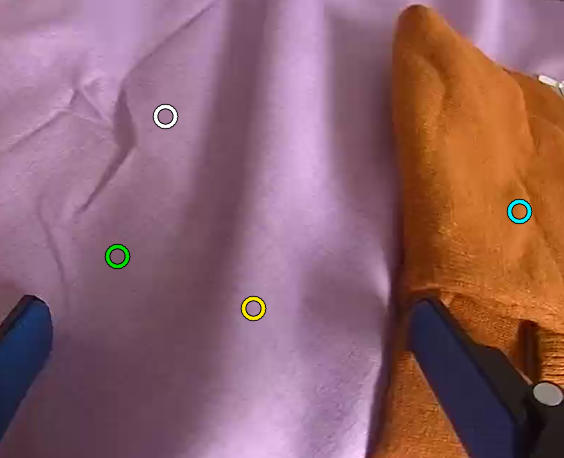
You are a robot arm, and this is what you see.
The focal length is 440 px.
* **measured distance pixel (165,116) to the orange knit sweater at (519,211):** 13.7 centimeters
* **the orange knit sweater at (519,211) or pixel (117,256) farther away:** the orange knit sweater at (519,211)
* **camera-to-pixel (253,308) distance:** 11.0 centimeters
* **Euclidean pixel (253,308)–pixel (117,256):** 4.5 centimeters
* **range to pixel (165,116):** 15.1 centimeters
